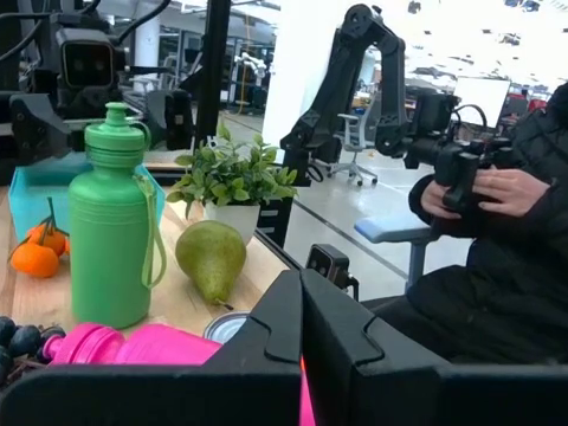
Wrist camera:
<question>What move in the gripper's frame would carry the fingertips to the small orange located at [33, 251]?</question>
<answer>0.250 m to the left, 0.113 m down, 0.260 m forward</answer>
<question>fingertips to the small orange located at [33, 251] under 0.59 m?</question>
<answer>yes</answer>
